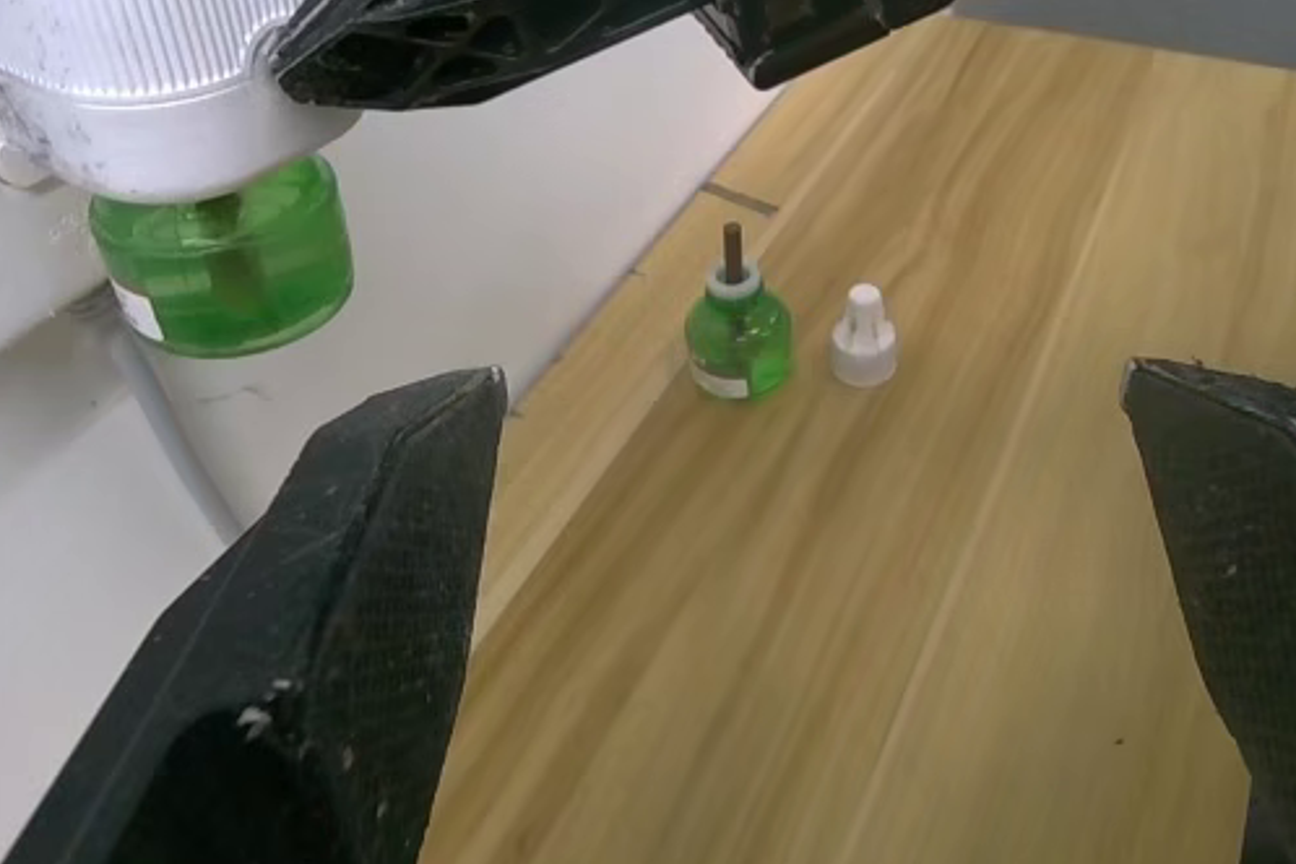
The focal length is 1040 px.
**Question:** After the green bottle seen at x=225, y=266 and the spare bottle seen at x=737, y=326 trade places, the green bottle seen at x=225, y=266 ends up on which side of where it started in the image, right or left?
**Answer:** right

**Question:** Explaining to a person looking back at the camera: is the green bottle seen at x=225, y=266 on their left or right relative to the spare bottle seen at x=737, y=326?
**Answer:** right

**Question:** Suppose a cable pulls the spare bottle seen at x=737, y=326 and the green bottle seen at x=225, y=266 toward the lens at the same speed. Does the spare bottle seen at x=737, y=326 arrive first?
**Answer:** no

